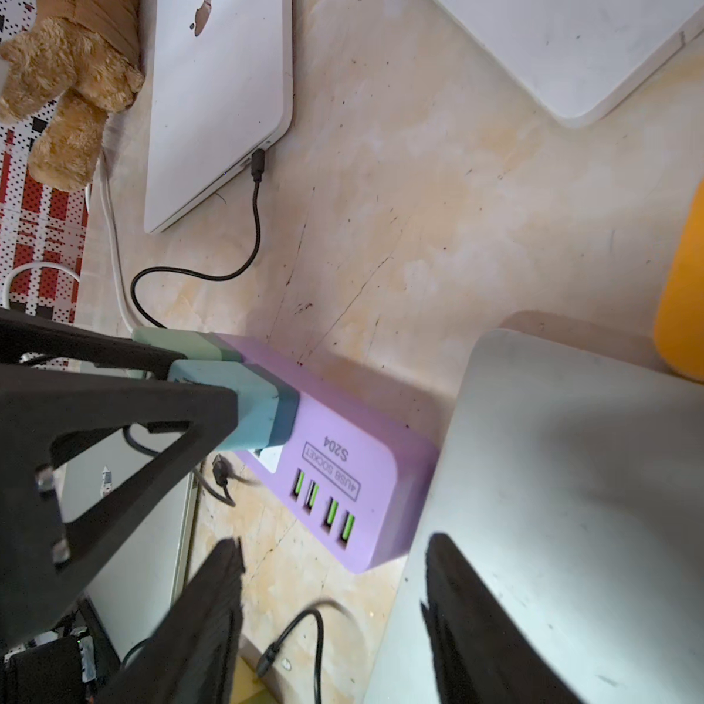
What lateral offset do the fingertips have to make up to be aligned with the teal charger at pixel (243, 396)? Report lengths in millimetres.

To line the gripper up with the teal charger at pixel (243, 396), it needs to move 36 millimetres left.

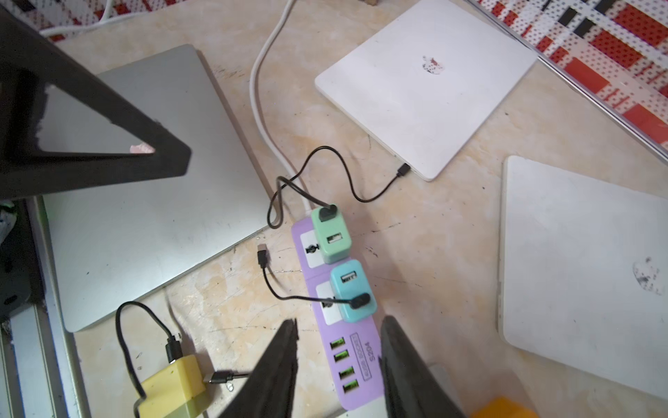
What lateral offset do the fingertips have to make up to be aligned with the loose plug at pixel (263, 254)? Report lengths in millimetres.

To line the gripper up with the loose plug at pixel (263, 254), it needs to move 80 millimetres left.

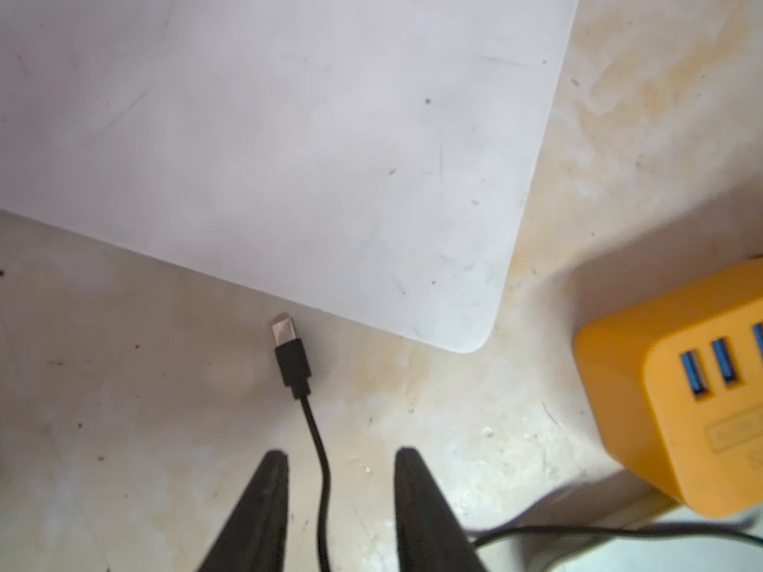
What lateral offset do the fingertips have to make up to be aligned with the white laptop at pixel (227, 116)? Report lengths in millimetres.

To line the gripper up with the white laptop at pixel (227, 116), it needs to move 34 millimetres left.

